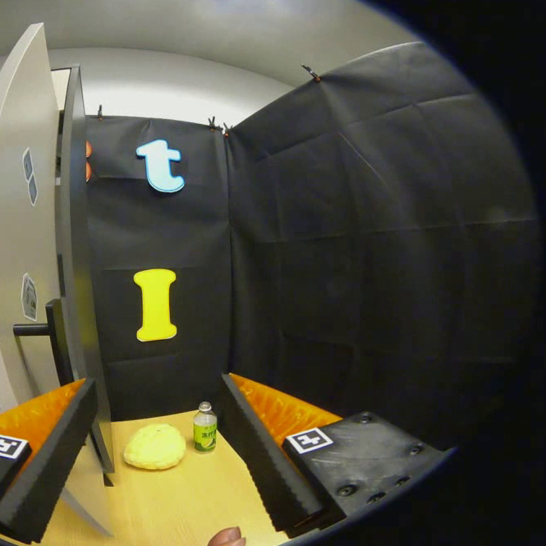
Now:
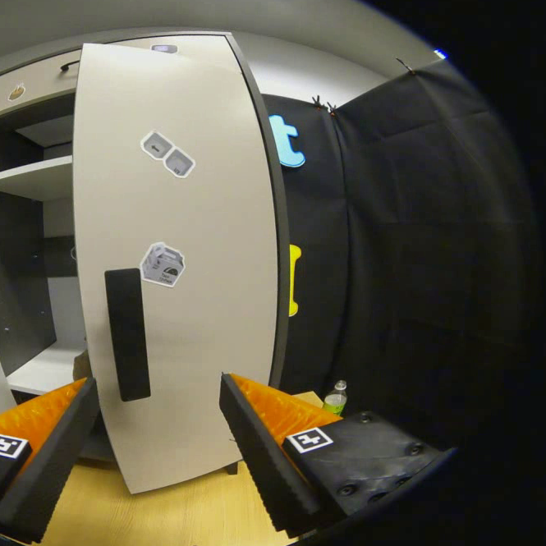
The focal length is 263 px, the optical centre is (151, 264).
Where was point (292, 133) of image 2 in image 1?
[175, 157]
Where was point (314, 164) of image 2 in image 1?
[195, 188]
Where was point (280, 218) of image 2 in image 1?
[63, 253]
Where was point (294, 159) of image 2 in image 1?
[171, 184]
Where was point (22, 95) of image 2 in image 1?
out of view
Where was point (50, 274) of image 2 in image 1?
out of view
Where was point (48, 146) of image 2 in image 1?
out of view
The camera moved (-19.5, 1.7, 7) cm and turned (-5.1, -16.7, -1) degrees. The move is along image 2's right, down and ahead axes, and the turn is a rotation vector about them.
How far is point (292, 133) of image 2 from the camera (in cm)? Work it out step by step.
Same point in image 1: (175, 157)
Lens distortion: too large to triangulate
Depth by eye: about 91.0 cm
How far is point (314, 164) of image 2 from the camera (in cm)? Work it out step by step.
Same point in image 1: (195, 188)
Lens distortion: too large to triangulate
Depth by eye: about 92.8 cm
